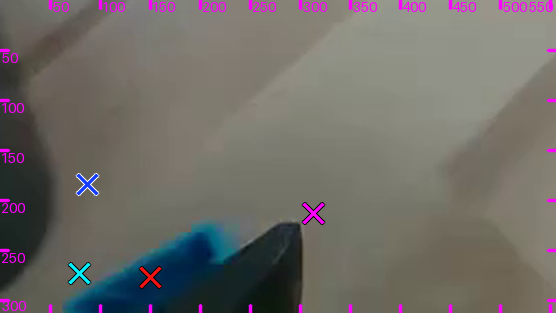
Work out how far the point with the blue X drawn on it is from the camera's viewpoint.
Approx. 16.4 centimetres.
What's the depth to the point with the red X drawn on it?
Approx. 13.9 centimetres.
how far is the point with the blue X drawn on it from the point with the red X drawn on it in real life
Approx. 3.6 centimetres.
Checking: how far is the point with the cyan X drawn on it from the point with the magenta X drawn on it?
Approx. 5.5 centimetres.
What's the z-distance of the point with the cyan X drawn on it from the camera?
Approx. 16.0 centimetres.
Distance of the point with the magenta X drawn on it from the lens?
Approx. 15.1 centimetres.
